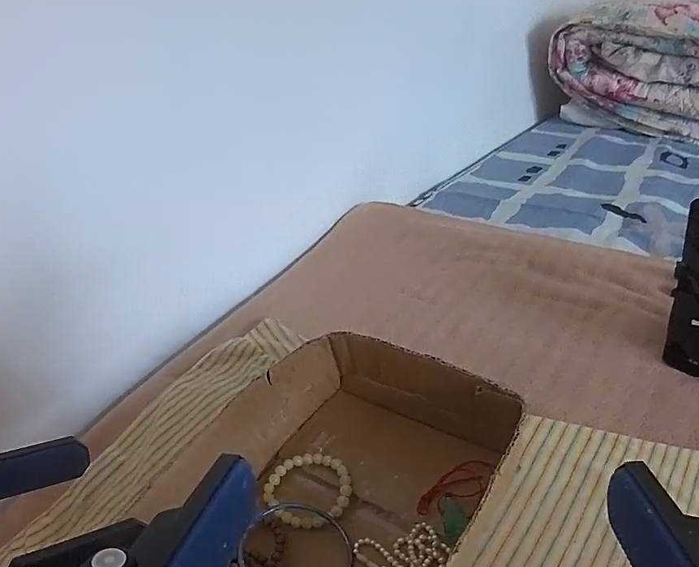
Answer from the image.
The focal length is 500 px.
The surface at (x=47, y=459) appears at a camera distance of 0.17 m.
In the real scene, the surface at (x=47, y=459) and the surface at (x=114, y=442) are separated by 0.26 m, point to point.
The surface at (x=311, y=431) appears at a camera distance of 0.36 m.
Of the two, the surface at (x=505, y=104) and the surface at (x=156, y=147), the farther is the surface at (x=505, y=104).
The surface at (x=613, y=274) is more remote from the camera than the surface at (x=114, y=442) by 0.08 m.
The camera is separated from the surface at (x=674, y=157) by 0.79 m.
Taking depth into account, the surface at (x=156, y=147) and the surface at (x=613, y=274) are 0.48 m apart.
